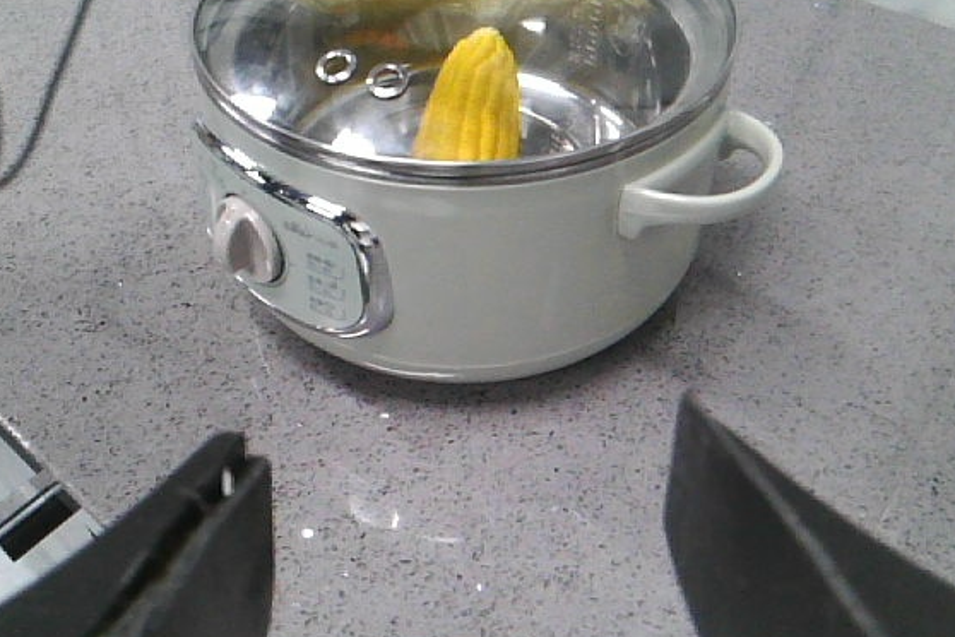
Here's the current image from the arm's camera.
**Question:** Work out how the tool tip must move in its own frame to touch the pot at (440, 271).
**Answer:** 0.7 cm left, 4.7 cm down and 20.1 cm forward

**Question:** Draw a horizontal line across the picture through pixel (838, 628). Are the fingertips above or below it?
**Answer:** above

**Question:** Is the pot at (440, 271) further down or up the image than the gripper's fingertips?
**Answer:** up

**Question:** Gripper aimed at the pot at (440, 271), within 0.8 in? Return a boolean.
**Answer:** false

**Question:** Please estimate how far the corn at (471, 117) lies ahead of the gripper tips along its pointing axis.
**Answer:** roughly 29.3 cm

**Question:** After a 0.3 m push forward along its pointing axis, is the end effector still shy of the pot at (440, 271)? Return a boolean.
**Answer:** false

